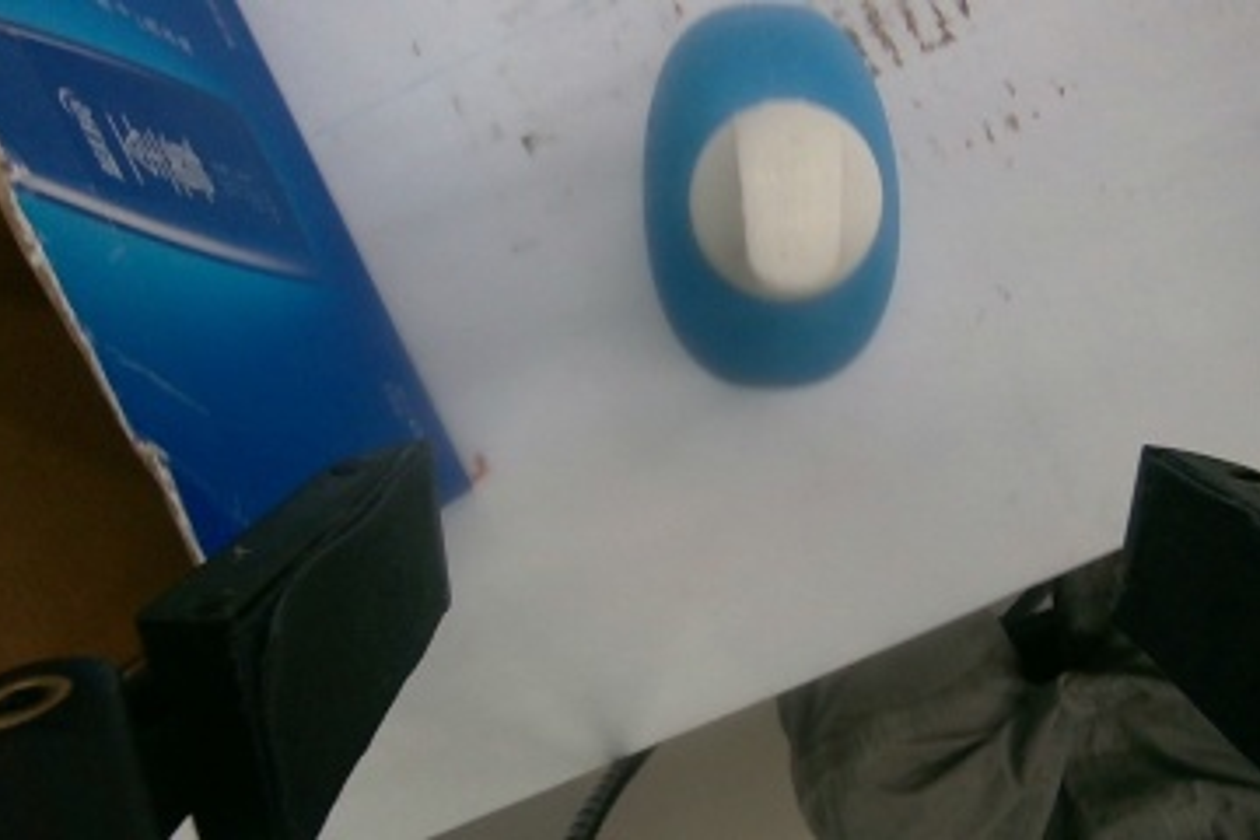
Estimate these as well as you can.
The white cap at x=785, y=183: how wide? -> 3.2 cm
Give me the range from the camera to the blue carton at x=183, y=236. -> 20.3 cm
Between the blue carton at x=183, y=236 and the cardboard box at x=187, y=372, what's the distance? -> 4.6 cm
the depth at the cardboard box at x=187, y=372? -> 18.2 cm
